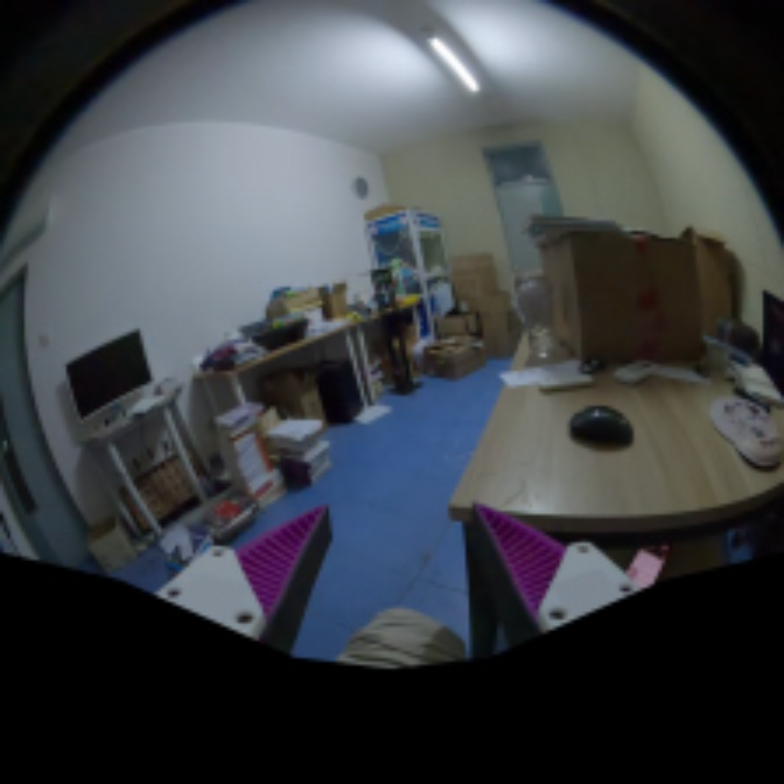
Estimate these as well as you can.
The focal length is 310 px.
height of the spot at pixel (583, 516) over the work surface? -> Around 0.0 cm.
